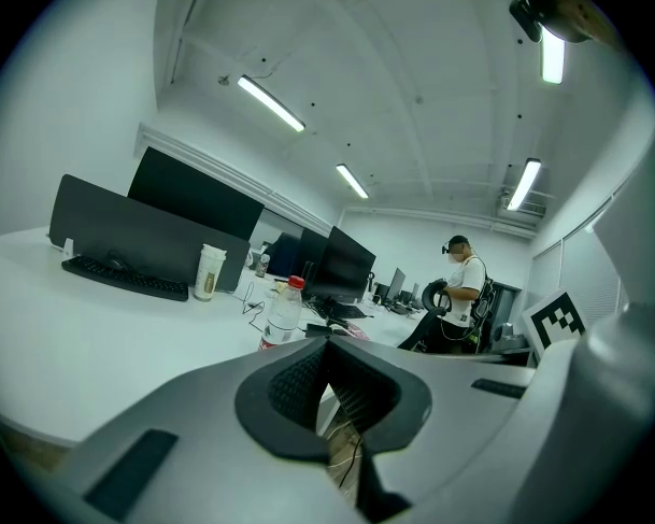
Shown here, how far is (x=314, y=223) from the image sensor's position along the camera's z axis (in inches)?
162.05

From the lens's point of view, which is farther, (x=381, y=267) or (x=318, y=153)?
(x=381, y=267)

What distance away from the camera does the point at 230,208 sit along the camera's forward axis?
66.9 cm

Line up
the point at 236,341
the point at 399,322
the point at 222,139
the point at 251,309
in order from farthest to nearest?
the point at 222,139 → the point at 399,322 → the point at 251,309 → the point at 236,341

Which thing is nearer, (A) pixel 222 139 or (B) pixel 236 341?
(B) pixel 236 341

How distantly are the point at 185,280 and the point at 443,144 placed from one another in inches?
138.55

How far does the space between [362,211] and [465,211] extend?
8.454 ft

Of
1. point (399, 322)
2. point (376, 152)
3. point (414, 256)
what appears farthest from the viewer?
point (414, 256)

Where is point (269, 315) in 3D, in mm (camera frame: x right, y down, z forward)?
(-116, 109, 307)

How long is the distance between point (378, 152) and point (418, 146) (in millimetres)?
793

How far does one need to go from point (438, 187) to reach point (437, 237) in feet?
3.648

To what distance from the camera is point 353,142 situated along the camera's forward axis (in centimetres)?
267.4

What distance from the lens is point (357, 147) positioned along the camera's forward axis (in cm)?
278.2

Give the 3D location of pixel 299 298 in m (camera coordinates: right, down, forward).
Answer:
(-0.057, 0.075, 0.326)

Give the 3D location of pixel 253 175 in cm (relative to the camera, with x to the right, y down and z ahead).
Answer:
(-141.3, -165.2, 271.8)

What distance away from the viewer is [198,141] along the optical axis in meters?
1.844

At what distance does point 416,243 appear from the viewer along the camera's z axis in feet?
11.539

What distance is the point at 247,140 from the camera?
2.423 m

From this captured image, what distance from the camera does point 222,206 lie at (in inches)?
25.00

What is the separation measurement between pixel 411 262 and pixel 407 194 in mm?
1735

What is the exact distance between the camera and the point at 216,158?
6.897 ft

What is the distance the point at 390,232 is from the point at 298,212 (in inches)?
91.95

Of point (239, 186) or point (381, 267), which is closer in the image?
point (239, 186)
